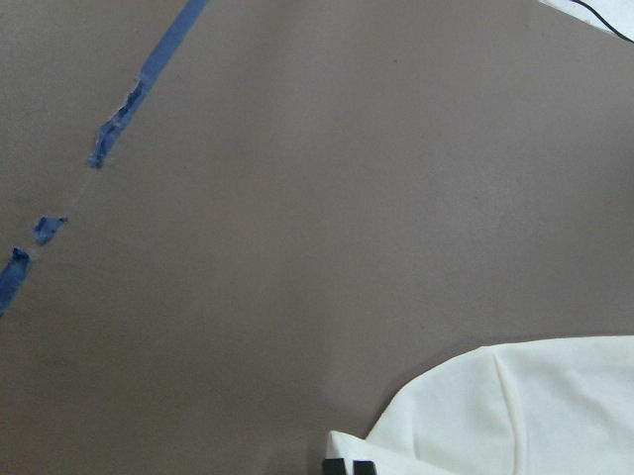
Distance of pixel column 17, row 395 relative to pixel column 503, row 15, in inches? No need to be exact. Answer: ~14 inches.
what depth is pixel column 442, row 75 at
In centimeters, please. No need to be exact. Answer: ~29 centimeters.
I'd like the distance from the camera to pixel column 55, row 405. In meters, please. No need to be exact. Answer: ~0.18 meters.
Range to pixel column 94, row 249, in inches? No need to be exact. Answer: ~8 inches.
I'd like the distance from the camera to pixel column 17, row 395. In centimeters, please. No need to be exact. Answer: ~17 centimeters.
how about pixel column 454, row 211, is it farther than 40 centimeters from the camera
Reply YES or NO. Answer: NO.
